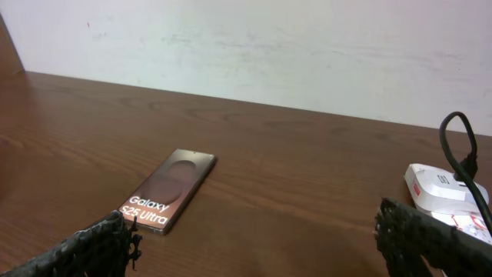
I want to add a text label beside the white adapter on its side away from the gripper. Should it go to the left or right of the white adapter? right
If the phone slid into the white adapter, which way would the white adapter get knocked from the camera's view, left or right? right
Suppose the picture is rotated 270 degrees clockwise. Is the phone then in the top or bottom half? bottom
